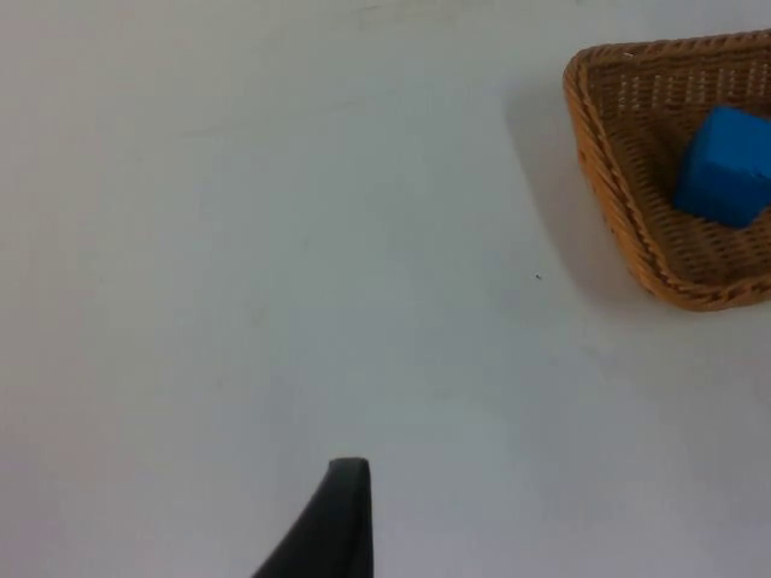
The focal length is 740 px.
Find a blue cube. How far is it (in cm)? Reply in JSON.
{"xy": [725, 166], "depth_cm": 45.7}
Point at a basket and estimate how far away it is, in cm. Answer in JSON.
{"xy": [614, 181], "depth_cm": 45.3}
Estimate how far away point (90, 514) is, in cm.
39.4
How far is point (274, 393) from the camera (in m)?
0.43
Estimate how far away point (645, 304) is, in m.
0.48
